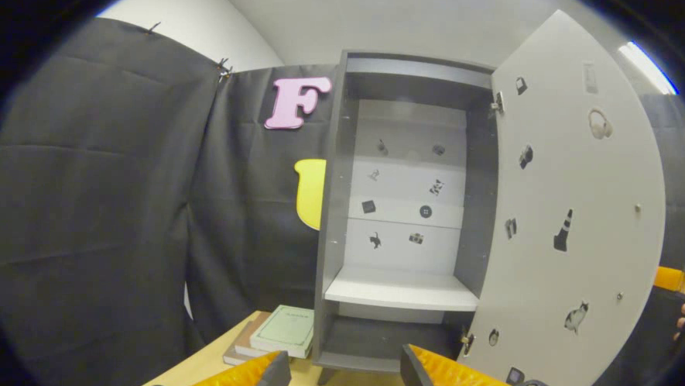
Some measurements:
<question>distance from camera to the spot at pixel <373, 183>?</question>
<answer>0.773 m.</answer>
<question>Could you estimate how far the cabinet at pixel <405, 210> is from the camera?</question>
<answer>0.748 m.</answer>
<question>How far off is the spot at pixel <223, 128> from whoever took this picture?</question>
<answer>1.050 m.</answer>
